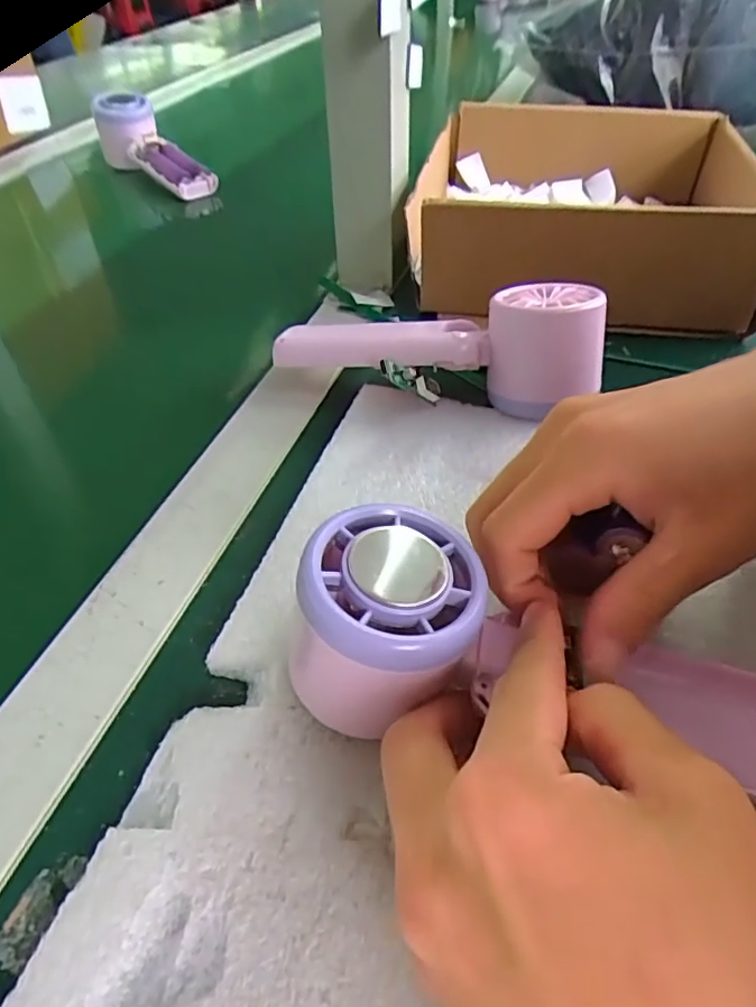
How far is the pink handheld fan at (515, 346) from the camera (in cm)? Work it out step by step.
Edge pixels: (272, 350), (604, 350)
Actual size ≈ 17.2 cm
Apparent size = 604 − 272 = 332 px
Focal length ≈ 630 px
Distance = focal length × actual size / apparent size = 630 × 17.2 / 332 = 32.6 cm
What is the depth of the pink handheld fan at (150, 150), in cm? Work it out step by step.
Edge pixels: (97, 96), (192, 202)
Actual size ≈ 13.7 cm
Apparent size = √((192 − 97)² + (202 − 96)²) = 142 px
Distance = focal length × actual size / apparent size = 630 × 13.7 / 142 = 60.8 cm
